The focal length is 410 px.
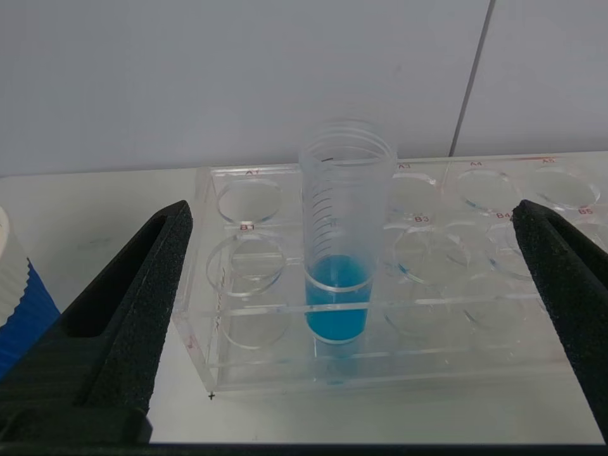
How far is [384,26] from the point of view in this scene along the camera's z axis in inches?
10.18

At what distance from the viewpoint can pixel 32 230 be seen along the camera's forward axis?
290 millimetres

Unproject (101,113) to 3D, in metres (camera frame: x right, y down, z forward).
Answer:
(-0.143, -0.082, 0.293)

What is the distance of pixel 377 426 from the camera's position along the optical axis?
0.19 metres

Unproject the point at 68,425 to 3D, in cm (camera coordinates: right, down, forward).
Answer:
(-3.3, 2.8, 5.9)

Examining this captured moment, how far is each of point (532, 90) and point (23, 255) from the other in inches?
13.20

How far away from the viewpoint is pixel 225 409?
7.94 inches

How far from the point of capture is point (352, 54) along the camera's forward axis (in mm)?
271

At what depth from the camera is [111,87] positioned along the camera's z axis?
28.0cm

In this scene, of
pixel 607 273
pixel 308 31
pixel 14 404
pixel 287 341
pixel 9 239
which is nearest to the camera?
pixel 14 404

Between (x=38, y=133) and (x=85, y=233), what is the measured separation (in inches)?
3.31

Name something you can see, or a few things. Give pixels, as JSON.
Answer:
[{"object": "upright blue-pigment test tube", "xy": [339, 253]}]

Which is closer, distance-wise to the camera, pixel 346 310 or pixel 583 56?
pixel 346 310

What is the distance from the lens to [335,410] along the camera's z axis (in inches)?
7.81

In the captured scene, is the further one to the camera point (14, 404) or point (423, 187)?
point (423, 187)

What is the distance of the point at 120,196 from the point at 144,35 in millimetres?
120

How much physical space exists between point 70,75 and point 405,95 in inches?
9.02

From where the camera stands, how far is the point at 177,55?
0.27 meters
